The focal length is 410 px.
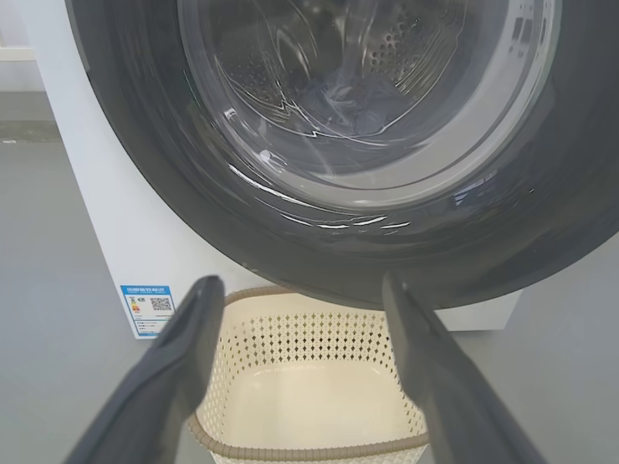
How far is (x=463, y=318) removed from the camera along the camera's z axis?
0.625 meters

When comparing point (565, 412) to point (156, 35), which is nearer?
point (156, 35)

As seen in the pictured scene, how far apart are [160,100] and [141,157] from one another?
0.197ft

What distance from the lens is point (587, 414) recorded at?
0.548 metres

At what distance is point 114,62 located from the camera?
34.7 cm

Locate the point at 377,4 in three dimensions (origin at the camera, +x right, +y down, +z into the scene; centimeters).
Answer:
(6.6, -22.0, 38.4)

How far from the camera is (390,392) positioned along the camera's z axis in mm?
584

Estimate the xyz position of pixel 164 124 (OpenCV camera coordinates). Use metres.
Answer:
(-0.140, -0.103, 0.393)

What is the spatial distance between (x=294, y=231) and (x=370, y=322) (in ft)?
0.718

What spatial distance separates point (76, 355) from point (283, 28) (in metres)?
0.554

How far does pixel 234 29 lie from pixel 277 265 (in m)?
0.238

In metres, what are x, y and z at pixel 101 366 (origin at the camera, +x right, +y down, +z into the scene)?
(-0.305, 0.199, 0.612)

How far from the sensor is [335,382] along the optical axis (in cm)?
60.1

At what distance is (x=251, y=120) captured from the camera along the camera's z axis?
0.430 meters

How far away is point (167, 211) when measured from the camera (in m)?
0.485

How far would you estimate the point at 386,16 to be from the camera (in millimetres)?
390

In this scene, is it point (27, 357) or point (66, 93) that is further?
point (27, 357)

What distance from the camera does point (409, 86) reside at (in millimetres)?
428

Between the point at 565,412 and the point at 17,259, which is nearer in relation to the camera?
the point at 565,412

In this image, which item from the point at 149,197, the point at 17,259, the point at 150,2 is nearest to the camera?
the point at 150,2

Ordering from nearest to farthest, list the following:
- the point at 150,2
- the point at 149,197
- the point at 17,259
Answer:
1. the point at 150,2
2. the point at 149,197
3. the point at 17,259

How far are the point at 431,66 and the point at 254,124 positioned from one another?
0.193 m

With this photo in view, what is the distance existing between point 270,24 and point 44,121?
0.883 m
